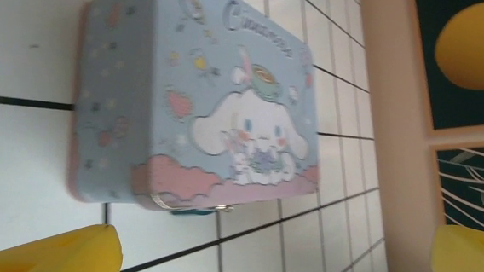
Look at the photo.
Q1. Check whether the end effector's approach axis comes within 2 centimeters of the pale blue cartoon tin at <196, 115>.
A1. No

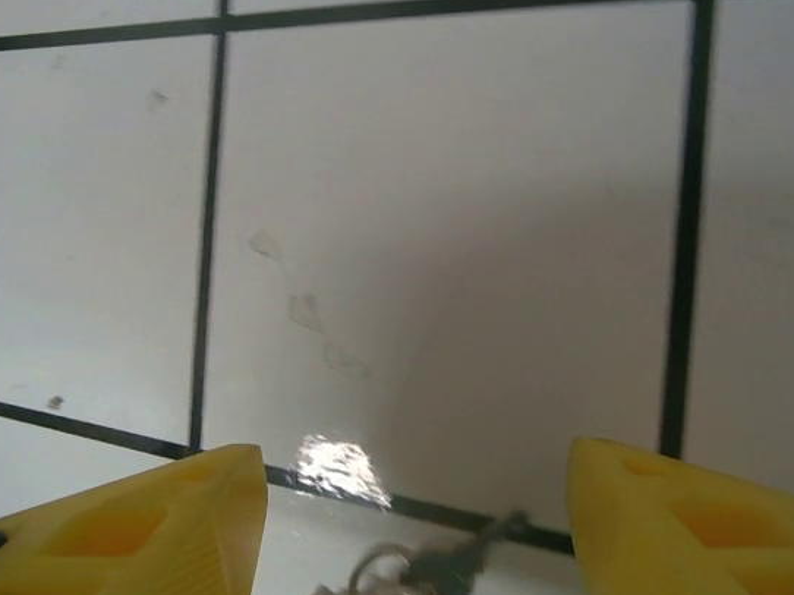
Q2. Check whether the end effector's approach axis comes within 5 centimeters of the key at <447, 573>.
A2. Yes

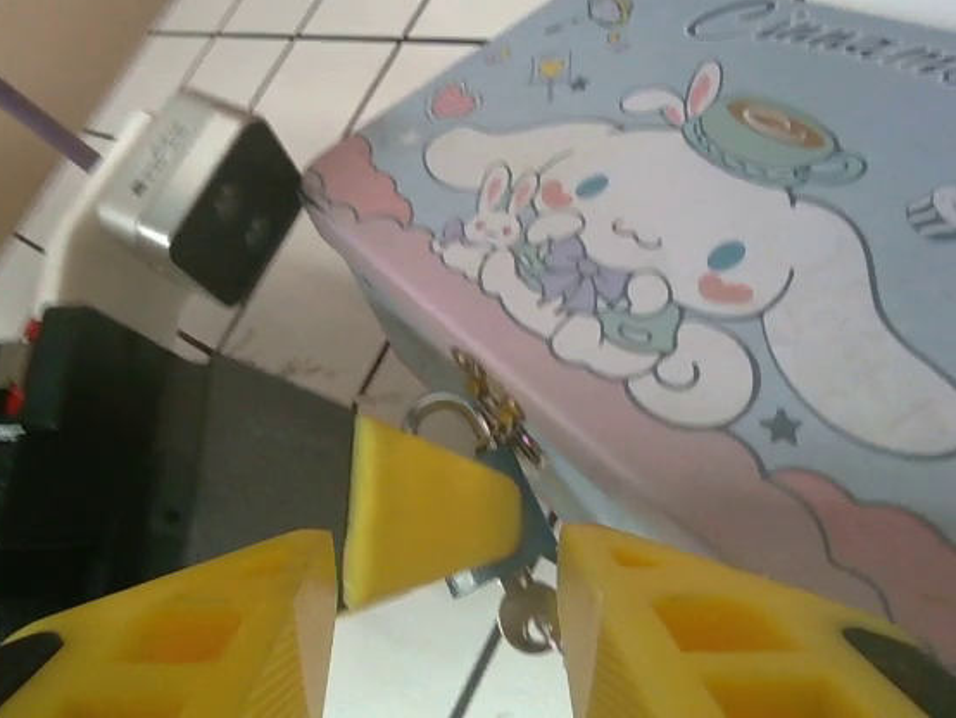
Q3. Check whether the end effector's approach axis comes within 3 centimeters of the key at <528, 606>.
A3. No

